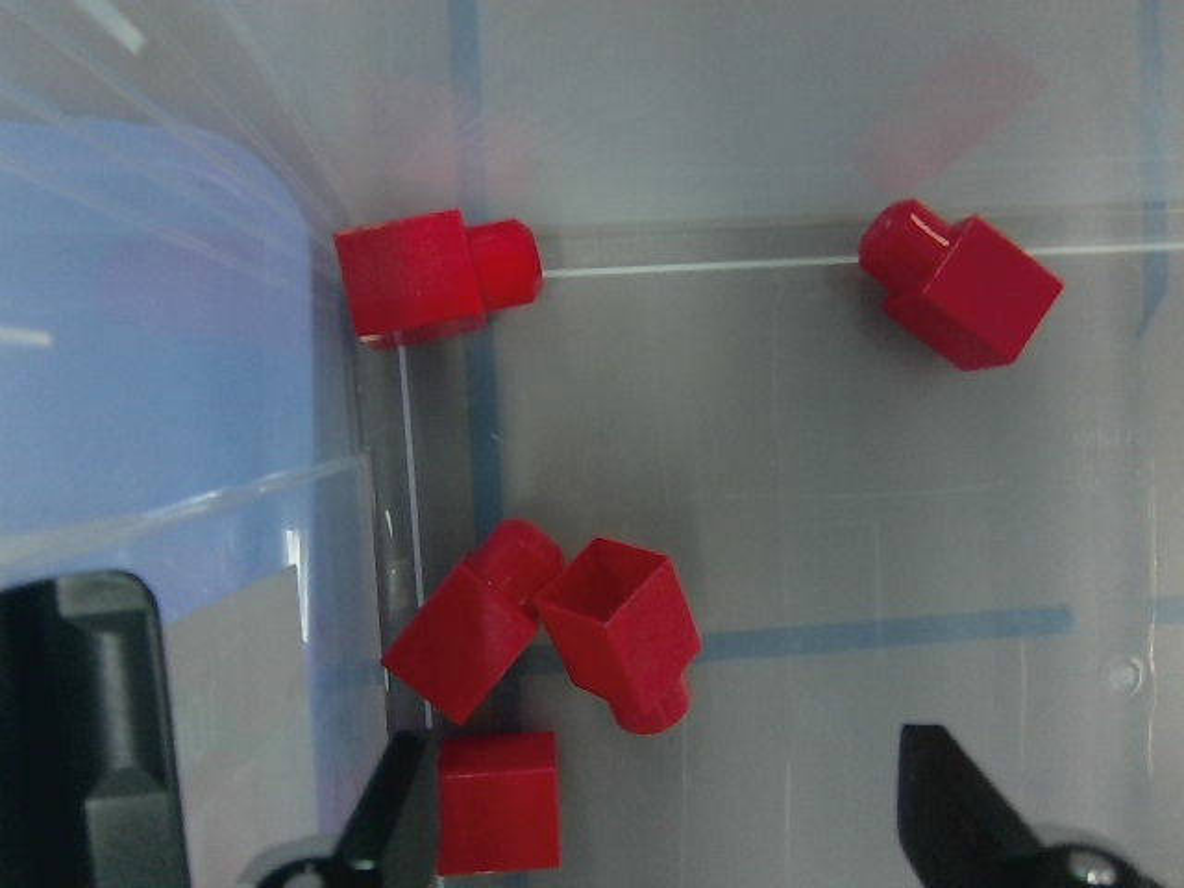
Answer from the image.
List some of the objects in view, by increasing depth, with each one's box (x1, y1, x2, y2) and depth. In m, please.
red plastic block: [536, 538, 701, 734], 0.237 m
red plastic block: [335, 211, 542, 350], 0.250 m
red plastic block: [383, 520, 562, 723], 0.251 m
red plastic block: [437, 733, 561, 875], 0.254 m
red plastic block: [858, 200, 1064, 370], 0.267 m
clear plastic bin: [0, 0, 1184, 888], 0.300 m

